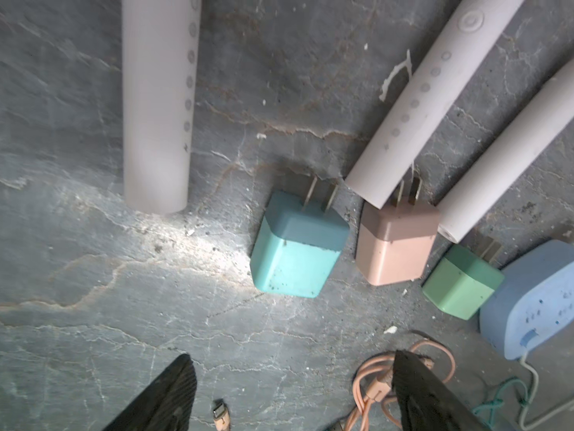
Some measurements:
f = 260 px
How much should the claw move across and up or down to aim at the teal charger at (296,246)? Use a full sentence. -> For the TCP to aim directly at the teal charger at (296,246), the required in-plane correction is 0.000 meters to the right and 0.020 meters up.
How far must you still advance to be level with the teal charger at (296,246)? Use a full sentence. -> The forward distance from the fingertips along the approach axis to the teal charger at (296,246) is 0.048 meters.
